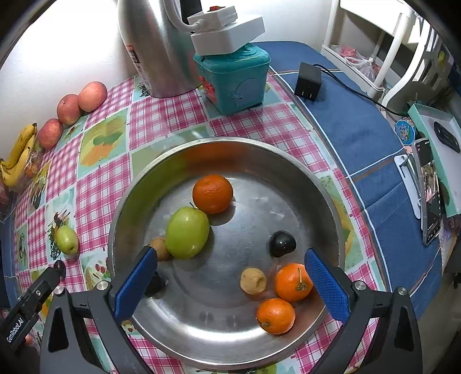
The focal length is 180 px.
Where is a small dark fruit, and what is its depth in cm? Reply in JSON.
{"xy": [282, 243], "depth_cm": 15.5}
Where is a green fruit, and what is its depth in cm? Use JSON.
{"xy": [188, 229], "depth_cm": 14.7}
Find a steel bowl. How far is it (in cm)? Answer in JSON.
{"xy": [202, 321], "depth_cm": 15.2}
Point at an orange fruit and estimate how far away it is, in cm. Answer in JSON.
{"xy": [276, 314], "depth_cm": 12.4}
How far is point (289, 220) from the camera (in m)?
0.180
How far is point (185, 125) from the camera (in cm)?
23.1
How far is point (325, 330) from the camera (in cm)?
13.0
